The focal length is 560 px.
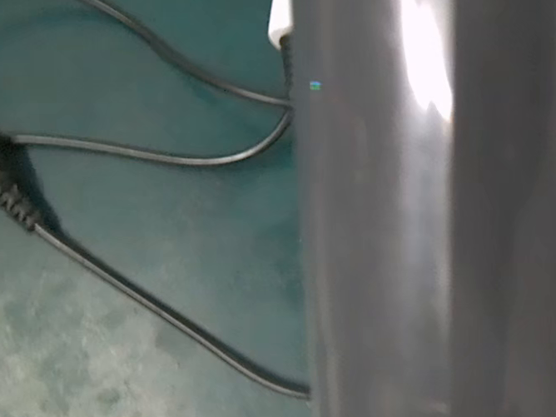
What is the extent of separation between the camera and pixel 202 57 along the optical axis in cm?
32.6

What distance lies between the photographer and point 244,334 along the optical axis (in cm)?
27.9

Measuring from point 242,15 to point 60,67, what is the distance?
0.303ft

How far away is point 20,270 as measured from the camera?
1.005 feet

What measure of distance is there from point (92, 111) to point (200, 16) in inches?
2.79

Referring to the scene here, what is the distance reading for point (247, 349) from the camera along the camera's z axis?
27.6 cm

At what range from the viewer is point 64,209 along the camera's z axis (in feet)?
1.025

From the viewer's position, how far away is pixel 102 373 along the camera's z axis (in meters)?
0.284

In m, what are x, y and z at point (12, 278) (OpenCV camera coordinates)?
(-0.115, 0.033, 0.306)

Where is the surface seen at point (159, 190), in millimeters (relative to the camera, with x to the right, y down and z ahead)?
(-52, -6, 308)

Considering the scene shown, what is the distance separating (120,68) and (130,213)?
7.2 cm

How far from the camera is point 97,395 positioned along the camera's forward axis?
282 millimetres

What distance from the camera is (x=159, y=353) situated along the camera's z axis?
0.927 feet

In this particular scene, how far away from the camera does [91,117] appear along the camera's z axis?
32.5 centimetres

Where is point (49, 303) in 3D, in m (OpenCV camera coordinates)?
(-0.099, 0.043, 0.299)
